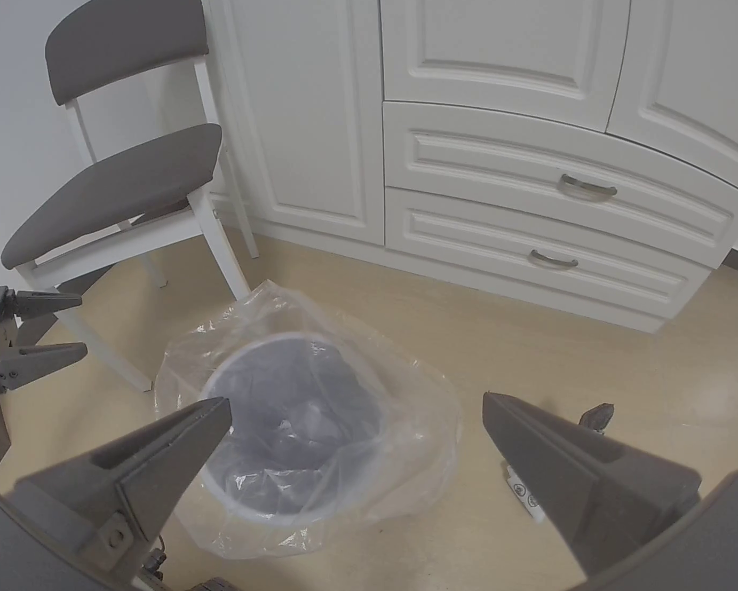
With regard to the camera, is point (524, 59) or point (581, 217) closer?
point (524, 59)

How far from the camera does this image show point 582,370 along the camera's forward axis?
1.788ft

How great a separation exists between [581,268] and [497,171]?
0.300 meters

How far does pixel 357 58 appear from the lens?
39.2 centimetres

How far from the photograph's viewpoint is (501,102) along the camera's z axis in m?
0.370

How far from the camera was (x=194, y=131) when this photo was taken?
1.428 ft

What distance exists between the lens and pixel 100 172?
35.0 centimetres

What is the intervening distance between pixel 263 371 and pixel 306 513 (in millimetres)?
185

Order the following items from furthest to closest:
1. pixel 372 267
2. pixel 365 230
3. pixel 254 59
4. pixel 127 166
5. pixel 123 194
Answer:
pixel 372 267 > pixel 365 230 > pixel 254 59 > pixel 127 166 > pixel 123 194

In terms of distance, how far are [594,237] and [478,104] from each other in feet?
1.159

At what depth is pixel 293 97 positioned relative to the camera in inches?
19.20

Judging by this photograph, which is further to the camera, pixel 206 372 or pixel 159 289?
pixel 159 289

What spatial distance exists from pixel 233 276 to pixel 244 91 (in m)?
0.461

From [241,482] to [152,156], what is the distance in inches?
20.16

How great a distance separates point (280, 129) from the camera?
0.560 m

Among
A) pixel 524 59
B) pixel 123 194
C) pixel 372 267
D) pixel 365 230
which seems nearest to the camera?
pixel 123 194

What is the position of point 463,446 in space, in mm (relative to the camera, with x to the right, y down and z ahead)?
(177, 281, 478)

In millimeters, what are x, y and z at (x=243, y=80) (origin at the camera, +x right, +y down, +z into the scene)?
(-287, -490, 484)

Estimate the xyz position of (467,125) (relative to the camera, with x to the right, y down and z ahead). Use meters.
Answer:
(0.179, -0.293, 0.418)

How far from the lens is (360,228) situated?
2.309ft

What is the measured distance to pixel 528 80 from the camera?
1.076ft

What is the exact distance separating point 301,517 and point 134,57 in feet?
2.674
